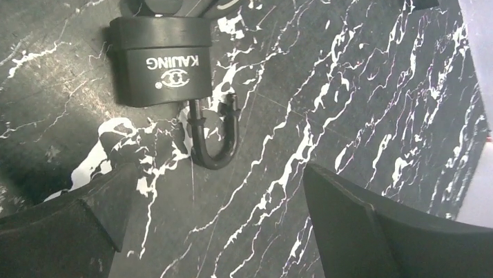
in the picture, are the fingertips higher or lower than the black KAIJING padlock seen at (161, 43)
lower
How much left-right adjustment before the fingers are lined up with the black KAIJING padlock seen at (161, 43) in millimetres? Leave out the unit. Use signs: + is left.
+31
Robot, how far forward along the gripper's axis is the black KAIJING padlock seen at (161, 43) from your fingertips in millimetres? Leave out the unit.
59
